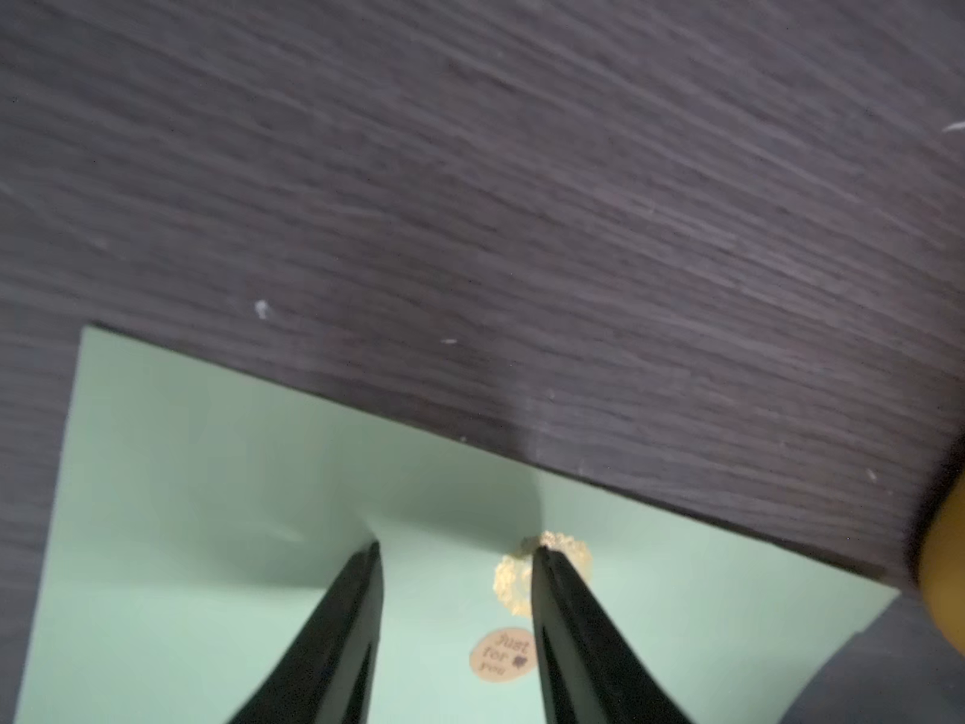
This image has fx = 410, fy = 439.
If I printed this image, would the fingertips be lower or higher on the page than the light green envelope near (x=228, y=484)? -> lower
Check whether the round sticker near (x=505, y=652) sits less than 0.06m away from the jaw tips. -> yep
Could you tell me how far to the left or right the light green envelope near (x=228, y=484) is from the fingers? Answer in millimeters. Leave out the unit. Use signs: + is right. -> -46
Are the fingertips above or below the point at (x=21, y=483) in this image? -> below
